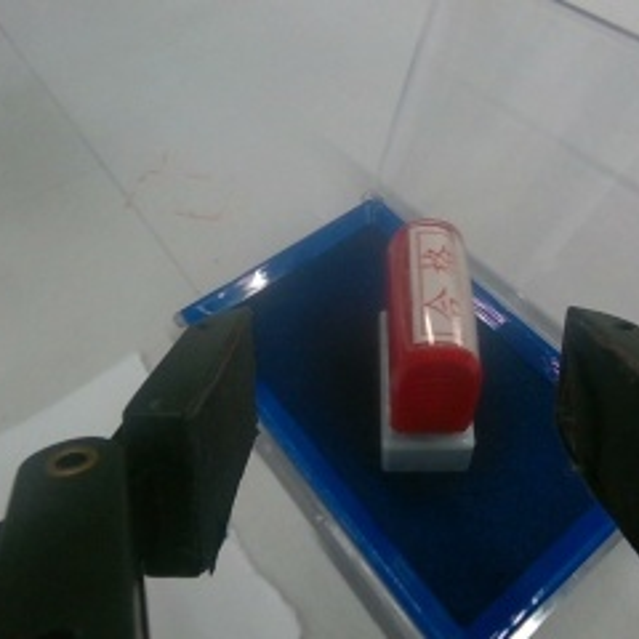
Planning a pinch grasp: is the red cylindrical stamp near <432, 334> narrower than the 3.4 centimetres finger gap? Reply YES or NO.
YES.

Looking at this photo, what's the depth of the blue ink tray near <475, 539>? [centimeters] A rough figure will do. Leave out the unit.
15

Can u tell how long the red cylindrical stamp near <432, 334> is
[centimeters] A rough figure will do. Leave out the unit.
5

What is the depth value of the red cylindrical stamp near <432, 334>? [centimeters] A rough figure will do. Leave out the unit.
12

